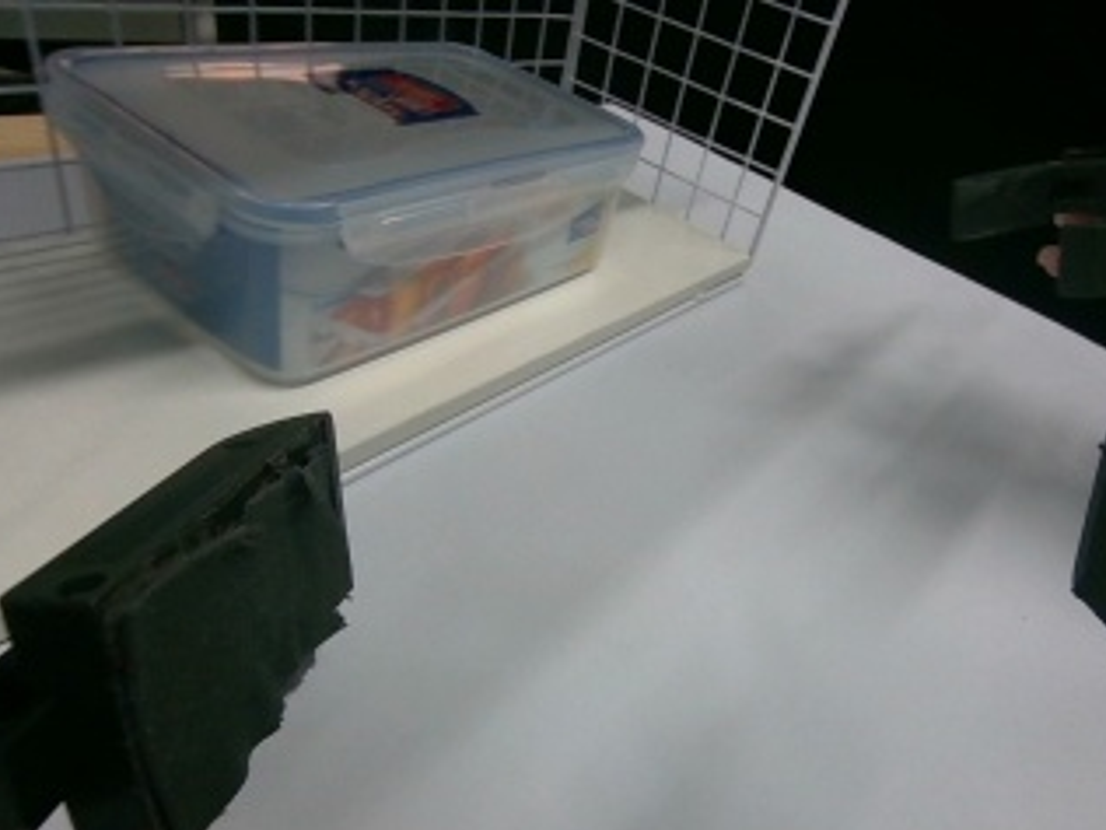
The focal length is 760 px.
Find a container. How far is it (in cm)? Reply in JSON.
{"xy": [337, 194], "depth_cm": 22.1}
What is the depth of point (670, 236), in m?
0.434
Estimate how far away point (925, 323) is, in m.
0.467
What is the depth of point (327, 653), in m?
0.196
